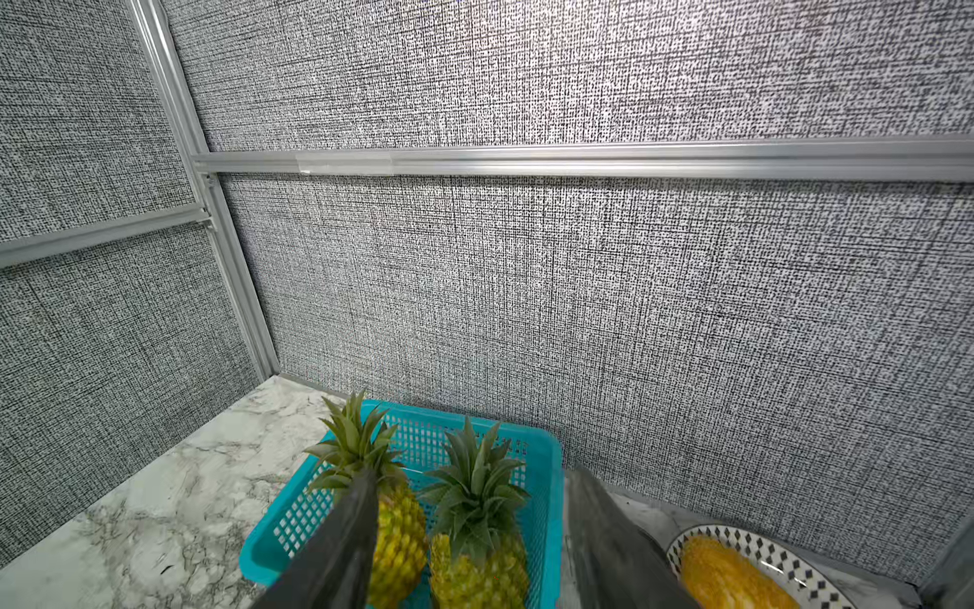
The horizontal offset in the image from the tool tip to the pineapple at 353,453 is five inches to the left.
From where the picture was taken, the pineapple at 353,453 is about fifteen inches away.
